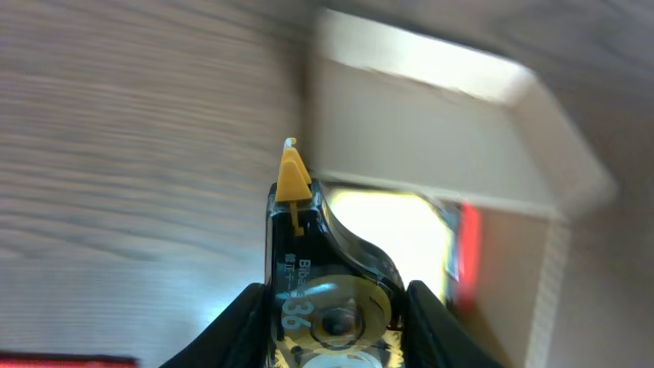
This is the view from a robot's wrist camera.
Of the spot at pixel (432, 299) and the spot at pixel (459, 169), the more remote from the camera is the spot at pixel (459, 169).
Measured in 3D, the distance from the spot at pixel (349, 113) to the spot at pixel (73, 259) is 24.8 centimeters.
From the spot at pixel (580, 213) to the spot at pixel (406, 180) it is 28.2 centimeters.
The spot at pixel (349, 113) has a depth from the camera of 25.1 centimeters.
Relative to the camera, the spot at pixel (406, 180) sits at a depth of 21.6 centimeters.
